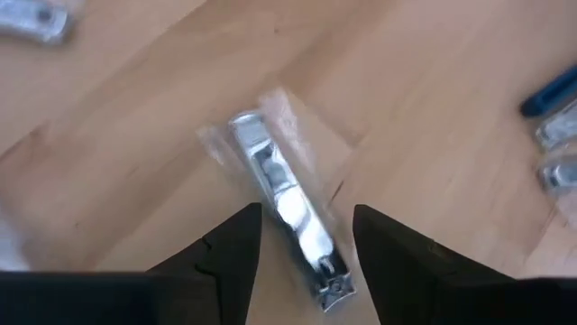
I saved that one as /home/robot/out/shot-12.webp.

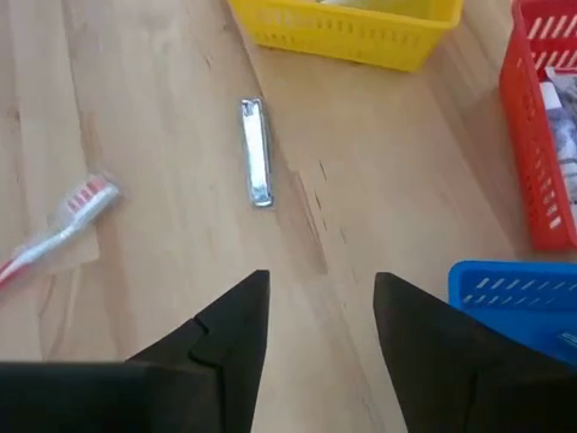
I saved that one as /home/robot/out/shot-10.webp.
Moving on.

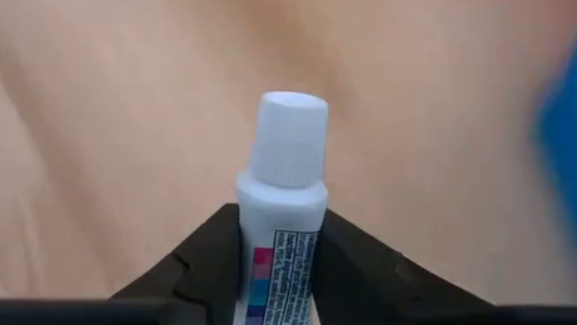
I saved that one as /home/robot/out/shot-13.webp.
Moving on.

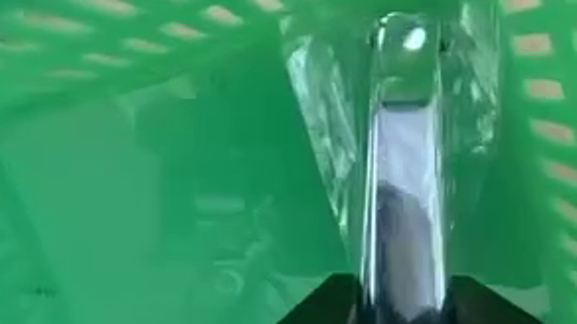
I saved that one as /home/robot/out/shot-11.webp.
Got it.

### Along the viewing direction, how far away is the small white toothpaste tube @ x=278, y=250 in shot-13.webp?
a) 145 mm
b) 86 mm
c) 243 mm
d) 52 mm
b

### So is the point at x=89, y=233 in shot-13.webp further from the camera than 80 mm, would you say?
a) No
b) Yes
b

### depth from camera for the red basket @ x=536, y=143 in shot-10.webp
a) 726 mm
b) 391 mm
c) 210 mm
c

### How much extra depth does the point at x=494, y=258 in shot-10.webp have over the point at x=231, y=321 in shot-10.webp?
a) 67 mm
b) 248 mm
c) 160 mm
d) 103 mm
c

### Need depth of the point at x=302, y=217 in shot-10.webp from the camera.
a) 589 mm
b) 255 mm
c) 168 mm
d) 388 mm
b

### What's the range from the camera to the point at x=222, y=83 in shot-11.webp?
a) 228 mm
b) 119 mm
b

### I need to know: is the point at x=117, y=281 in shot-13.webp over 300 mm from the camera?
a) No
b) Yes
a

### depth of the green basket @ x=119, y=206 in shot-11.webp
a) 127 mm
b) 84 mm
a

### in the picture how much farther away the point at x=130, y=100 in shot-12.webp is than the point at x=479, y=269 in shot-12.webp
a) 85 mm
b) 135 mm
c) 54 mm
c

